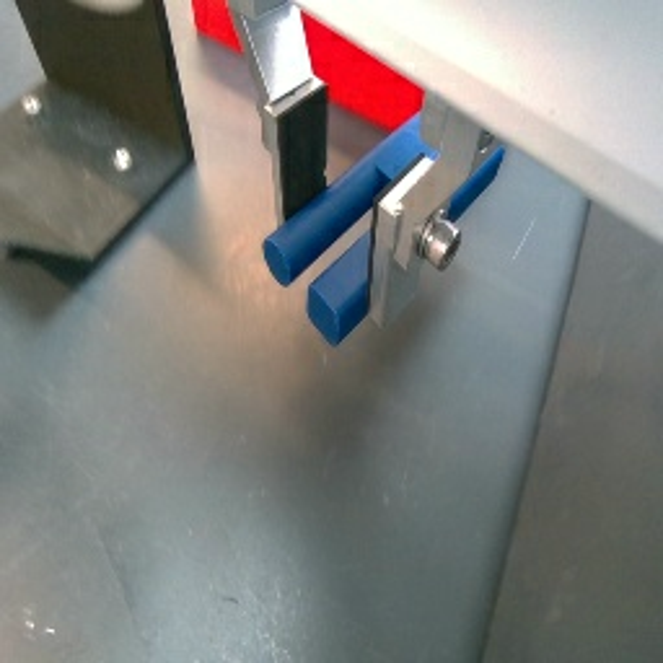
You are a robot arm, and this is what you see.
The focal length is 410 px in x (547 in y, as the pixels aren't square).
Operator: Depth of the surface at [164, 612] from the viewer? Round it.
Robot: 13 centimetres.
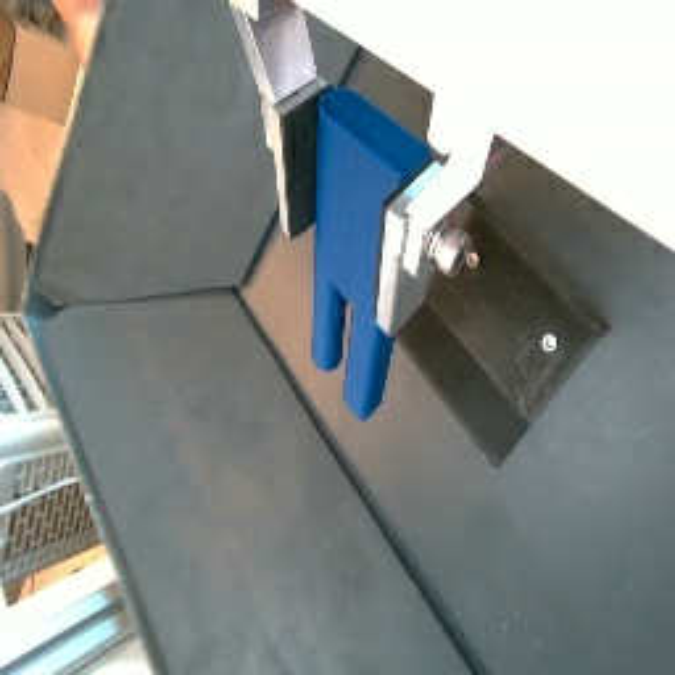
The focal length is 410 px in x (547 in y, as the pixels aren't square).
Operator: Depth of the surface at [301, 597] from the viewer? Round it.
Robot: 36 centimetres.
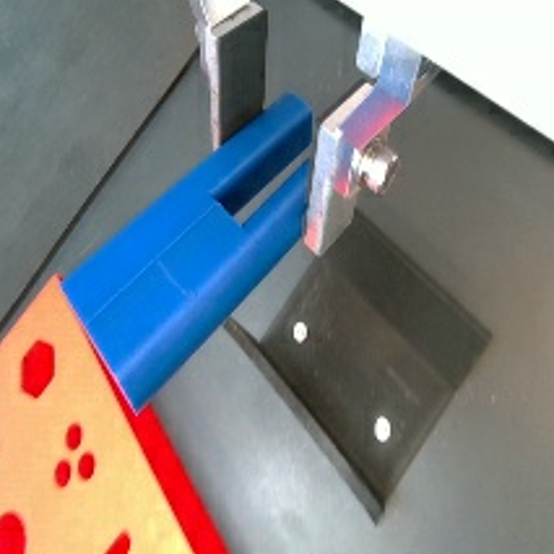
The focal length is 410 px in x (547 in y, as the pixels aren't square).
Operator: Depth of the surface at [524, 466] from the viewer? Round it.
Robot: 26 centimetres.
